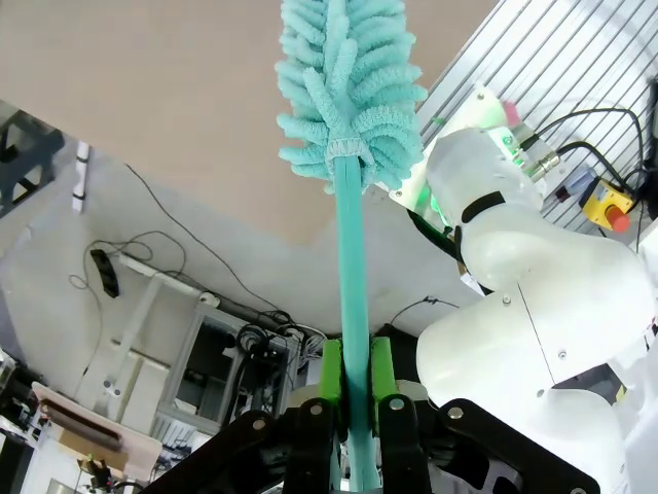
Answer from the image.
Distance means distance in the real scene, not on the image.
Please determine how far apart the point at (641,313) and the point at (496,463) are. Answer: The distance is about 268 mm.
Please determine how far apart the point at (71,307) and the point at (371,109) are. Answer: The distance is about 2832 mm.
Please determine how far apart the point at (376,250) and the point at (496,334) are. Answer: The distance is about 1280 mm.
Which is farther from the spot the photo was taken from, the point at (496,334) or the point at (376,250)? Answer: The point at (376,250), I'd say.
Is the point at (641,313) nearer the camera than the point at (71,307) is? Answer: Yes.
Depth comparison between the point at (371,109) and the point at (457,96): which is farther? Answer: I'd go with the point at (457,96).
